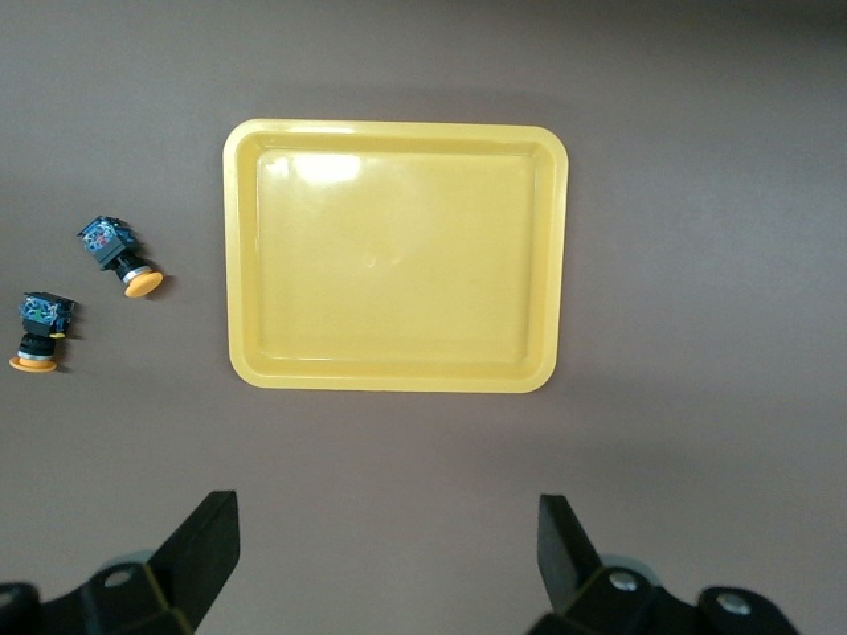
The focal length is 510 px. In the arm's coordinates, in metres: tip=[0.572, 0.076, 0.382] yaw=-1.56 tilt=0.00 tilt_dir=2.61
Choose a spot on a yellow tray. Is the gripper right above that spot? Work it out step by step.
Yellow tray: pixel (397, 252)
Spot straight below the gripper: (413, 333)
Offset right in the picture ≈ -0.014 m
Offset up in the picture ≈ 0.086 m
Picture right, in the arm's axes = (cos(yaw), sin(yaw)) = (cos(-1.56), sin(-1.56)) = (0.011, -1.000)
Picture up, in the arm's axes = (-sin(yaw), cos(yaw)) = (1.000, 0.011)
Move = offset right * picture right + offset up * picture up = -0.014 * (0.011, -1.000) + 0.086 * (1.000, 0.011) = (0.086, 0.015) m
Goal = tip + move = (0.572, 0.076) + (0.086, 0.015) = (0.658, 0.091) m
Length of the move = sqrt(0.086^2 + 0.015^2) = 0.087 m
Lined up (within 0.02 m)? 0.087 >= 0.02, so no
